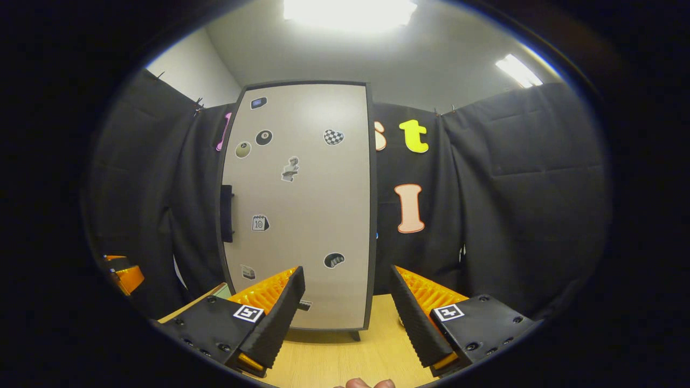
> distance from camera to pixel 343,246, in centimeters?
36.8 cm from the camera.
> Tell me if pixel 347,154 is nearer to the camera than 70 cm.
Yes.
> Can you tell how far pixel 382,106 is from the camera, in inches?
Its depth is about 39.4 in.
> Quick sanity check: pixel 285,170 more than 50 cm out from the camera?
No.
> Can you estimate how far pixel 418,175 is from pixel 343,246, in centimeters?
Somewhere around 77.2 cm.
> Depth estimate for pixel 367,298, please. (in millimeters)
That's 368 mm.
